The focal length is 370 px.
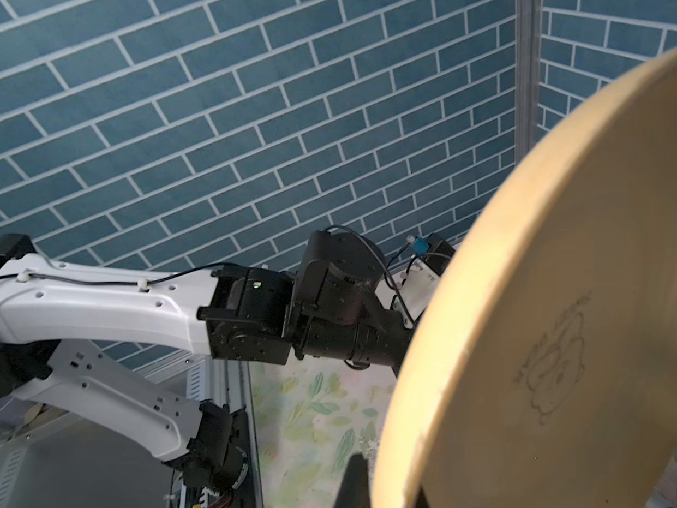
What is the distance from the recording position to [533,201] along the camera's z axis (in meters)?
0.059

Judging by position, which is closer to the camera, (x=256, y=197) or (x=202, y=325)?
(x=202, y=325)

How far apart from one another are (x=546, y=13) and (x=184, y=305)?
0.732 metres

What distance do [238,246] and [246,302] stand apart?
0.443 meters

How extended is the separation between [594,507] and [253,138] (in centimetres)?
63.2

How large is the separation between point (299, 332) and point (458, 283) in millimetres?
286

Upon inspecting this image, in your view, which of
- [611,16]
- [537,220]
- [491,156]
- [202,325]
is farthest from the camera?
[491,156]

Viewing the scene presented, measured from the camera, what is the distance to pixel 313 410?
0.648m

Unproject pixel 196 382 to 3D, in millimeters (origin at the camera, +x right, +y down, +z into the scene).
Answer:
(-283, 247, 777)

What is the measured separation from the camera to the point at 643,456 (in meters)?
0.162

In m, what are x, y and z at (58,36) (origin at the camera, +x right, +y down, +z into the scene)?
(-0.359, -0.263, 0.525)

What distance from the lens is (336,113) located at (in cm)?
66.7

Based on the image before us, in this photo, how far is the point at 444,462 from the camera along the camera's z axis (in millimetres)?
100

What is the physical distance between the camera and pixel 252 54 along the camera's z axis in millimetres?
586

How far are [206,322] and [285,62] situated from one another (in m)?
0.443

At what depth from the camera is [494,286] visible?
57mm

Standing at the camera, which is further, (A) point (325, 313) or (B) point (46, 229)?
(B) point (46, 229)

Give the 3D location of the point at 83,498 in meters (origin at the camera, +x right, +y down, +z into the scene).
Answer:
(-0.437, 0.397, 0.676)

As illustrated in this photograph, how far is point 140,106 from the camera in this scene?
588mm

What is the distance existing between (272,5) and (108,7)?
20.9 centimetres

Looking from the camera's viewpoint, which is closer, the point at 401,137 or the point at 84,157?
the point at 84,157

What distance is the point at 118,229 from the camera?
67.8cm

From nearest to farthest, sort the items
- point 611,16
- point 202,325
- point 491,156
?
1. point 202,325
2. point 611,16
3. point 491,156
